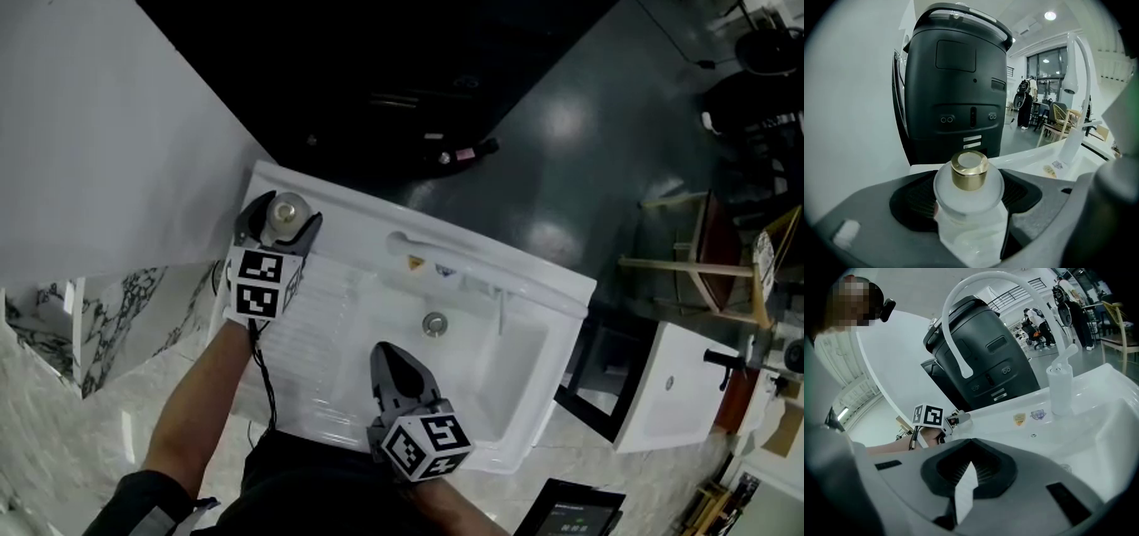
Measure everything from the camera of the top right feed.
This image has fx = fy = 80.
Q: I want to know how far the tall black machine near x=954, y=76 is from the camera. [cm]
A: Roughly 25.9cm from the viewpoint.
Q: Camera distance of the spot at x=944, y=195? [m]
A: I'd say 0.071m.
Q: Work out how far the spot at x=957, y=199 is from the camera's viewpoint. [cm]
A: The camera is 6.9cm from the spot at x=957, y=199.
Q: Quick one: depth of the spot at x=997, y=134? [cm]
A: I'd estimate 48.3cm.
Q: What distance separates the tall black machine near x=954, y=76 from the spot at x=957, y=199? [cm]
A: The distance is about 34.1cm.
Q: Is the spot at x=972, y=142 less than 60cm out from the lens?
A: Yes.
